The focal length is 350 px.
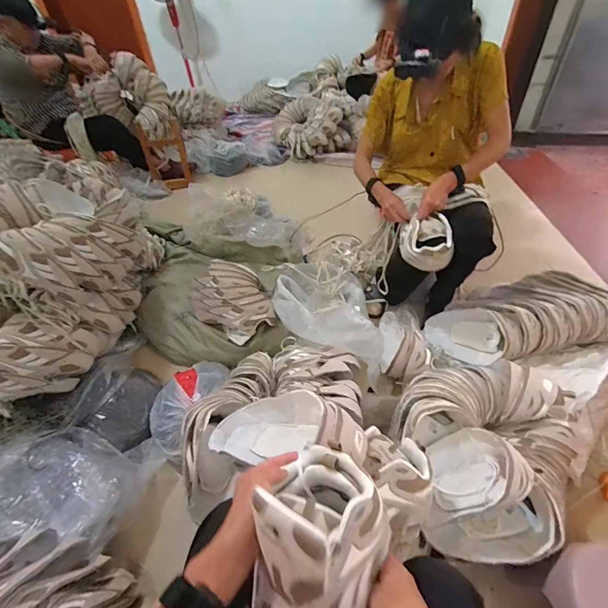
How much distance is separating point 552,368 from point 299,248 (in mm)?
927

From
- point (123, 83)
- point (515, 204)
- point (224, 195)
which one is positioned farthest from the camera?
point (123, 83)

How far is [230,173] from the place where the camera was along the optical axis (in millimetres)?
2425

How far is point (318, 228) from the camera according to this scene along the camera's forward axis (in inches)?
67.61

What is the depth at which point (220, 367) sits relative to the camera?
1061 millimetres

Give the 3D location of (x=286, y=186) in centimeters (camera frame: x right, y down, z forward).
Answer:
(-11.4, -77.7, 227.8)

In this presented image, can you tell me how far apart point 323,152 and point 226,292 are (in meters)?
1.702

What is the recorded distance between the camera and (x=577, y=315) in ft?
3.018

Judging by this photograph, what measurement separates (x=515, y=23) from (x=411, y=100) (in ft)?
5.528

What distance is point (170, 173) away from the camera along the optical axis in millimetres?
2320

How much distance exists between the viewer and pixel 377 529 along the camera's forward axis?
396 mm

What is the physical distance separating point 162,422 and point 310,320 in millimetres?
501

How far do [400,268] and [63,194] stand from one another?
1210 millimetres

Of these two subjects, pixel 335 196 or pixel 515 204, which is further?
pixel 335 196

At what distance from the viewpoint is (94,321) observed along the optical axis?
1063 mm

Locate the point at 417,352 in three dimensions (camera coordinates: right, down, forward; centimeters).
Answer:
(31.7, 13.5, 96.4)

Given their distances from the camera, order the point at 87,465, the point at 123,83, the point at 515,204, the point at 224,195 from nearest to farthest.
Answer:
the point at 87,465 → the point at 224,195 → the point at 515,204 → the point at 123,83

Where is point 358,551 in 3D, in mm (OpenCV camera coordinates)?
(58, 264, 369)

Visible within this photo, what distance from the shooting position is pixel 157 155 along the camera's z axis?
7.329 feet

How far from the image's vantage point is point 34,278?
91.9cm

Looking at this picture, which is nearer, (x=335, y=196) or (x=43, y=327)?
(x=43, y=327)

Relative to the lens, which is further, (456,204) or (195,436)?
(456,204)

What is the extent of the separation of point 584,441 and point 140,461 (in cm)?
113.6
